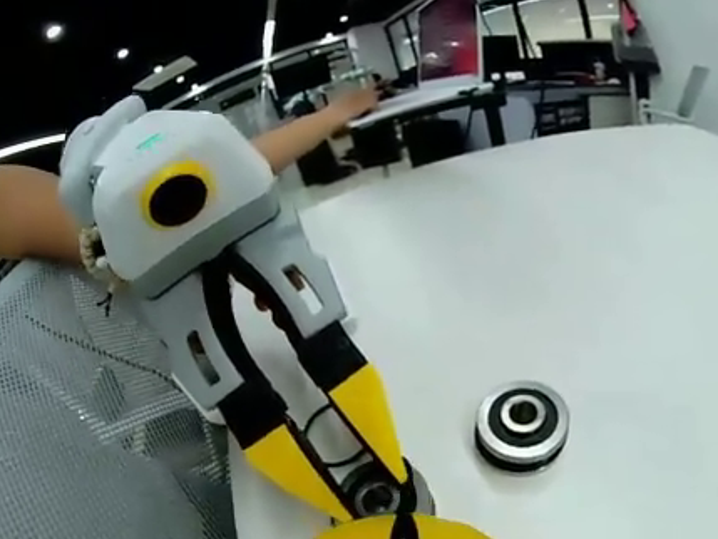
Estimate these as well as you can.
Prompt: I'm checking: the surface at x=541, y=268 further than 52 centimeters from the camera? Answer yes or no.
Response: no

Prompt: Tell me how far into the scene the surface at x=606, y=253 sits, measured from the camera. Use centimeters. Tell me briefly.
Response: 22.9 centimeters or so.

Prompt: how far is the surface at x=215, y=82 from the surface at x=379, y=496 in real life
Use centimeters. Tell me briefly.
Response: approx 504.1 centimeters

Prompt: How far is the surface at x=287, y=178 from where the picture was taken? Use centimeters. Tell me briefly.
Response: 340.2 centimeters.

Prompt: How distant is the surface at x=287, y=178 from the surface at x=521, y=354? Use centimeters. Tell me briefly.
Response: It's about 346.0 centimeters.

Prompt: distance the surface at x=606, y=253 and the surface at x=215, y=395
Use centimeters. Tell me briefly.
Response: They're about 27.9 centimeters apart.

